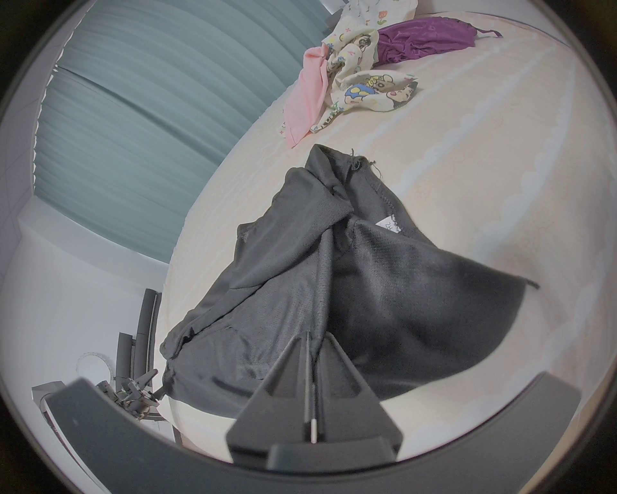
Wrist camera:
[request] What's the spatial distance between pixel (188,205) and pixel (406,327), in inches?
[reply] 82.5 inches.
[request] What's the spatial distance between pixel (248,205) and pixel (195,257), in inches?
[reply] 11.8 inches.
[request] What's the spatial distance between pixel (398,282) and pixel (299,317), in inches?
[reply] 2.9 inches.
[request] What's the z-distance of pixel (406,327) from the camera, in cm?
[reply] 8.3 centimetres.
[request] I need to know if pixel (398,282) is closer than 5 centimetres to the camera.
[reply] No.
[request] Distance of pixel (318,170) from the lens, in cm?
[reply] 14.1 centimetres.
